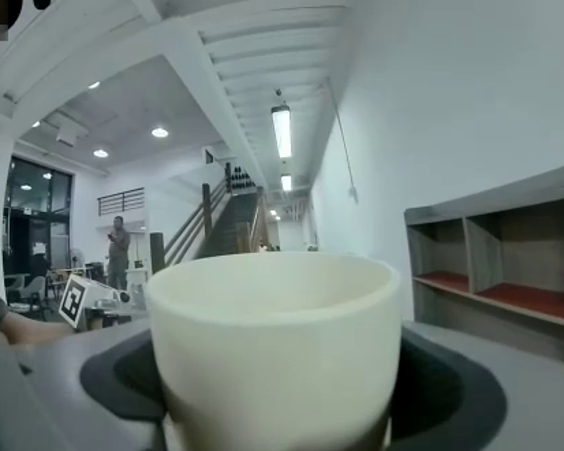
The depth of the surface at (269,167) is 4.260 meters.
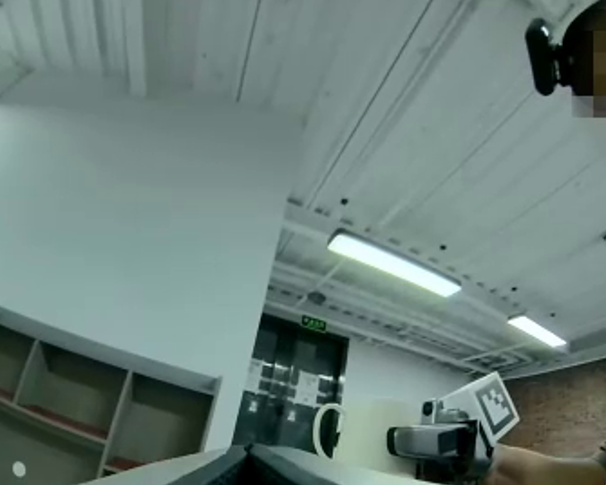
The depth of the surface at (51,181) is 0.917 meters.
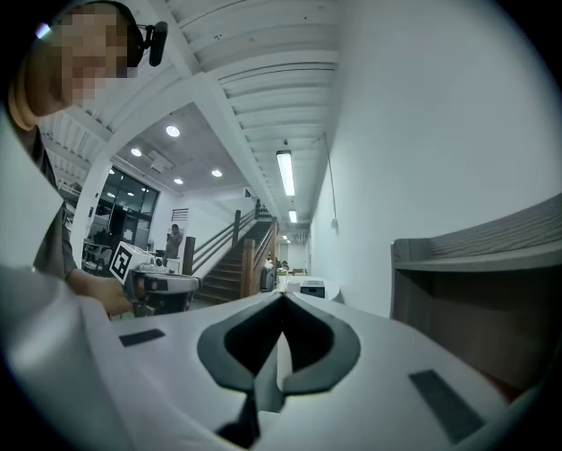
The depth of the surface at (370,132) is 0.514 meters.
